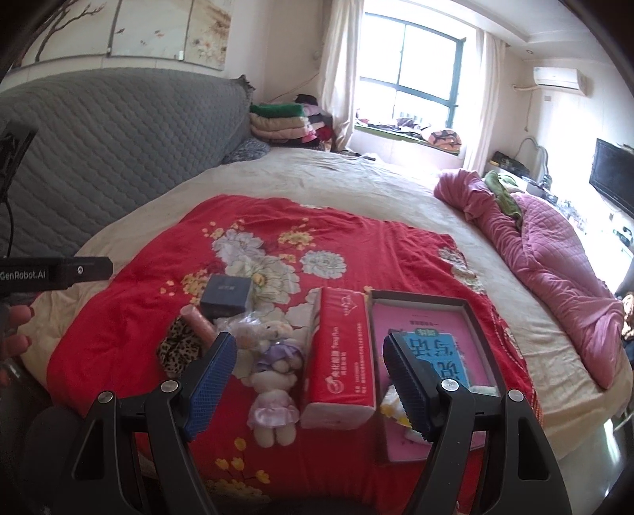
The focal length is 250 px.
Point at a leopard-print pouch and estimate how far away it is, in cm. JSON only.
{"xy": [178, 351], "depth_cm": 28.4}
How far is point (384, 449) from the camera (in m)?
0.219
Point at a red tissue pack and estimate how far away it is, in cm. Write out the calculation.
Location: (341, 357)
Edge pixels: (307, 357), (373, 361)
Span in the image = sqrt((373 - 307)^2 + (361 - 357)^2) = 66 px
Actual span: about 7.5 cm
Distance from the camera = focal length * actual span / span in the image = 250 * 7.5 / 66 = 28.4 cm
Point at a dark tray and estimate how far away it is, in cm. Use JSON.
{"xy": [472, 317], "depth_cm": 41.0}
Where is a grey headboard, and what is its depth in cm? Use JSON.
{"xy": [118, 151], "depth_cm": 56.0}
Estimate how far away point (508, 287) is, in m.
0.564
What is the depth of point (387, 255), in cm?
60.8
